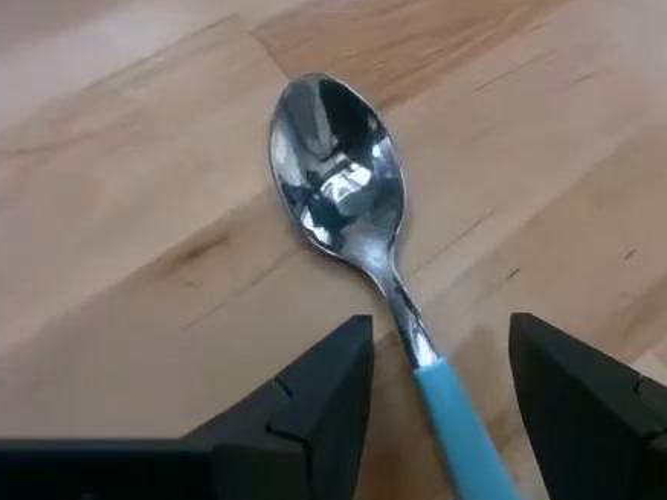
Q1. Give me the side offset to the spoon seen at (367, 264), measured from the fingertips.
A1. left: 1.7 centimetres

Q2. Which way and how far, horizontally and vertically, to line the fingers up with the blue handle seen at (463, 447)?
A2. right: 0.2 centimetres and down: 1.1 centimetres

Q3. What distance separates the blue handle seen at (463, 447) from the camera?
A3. roughly 9.4 centimetres

